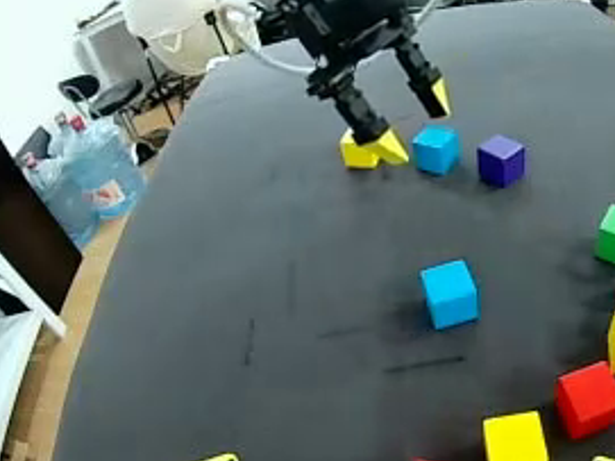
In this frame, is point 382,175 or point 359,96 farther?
point 382,175

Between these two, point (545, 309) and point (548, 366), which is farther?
point (545, 309)

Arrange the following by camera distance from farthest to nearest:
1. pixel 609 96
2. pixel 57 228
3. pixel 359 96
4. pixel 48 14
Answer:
pixel 48 14
pixel 57 228
pixel 609 96
pixel 359 96

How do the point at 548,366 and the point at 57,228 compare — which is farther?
the point at 57,228

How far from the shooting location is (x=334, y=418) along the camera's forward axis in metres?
0.283

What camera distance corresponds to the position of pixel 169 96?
252.0 cm

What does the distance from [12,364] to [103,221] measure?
0.878 m

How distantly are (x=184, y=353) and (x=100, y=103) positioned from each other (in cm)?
230.0

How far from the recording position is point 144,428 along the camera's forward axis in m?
0.324

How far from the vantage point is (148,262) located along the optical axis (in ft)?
1.533

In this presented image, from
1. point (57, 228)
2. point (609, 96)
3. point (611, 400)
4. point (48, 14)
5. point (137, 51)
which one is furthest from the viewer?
point (137, 51)

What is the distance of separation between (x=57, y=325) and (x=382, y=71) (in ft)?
5.098

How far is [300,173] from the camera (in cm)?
49.2

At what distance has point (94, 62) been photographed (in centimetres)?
270.4

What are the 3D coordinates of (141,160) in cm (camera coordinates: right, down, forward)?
(-90.8, -39.1, 247.5)

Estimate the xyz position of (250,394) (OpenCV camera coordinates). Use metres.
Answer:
(-0.042, 0.111, 0.318)

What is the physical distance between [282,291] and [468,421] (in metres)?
0.180

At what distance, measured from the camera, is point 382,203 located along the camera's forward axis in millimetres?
420

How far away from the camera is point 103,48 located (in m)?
2.741

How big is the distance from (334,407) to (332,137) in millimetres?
321

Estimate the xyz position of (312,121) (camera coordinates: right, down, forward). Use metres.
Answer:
(0.002, -0.131, 0.567)

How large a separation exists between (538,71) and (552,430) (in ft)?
1.499

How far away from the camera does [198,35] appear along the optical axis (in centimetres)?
197.3
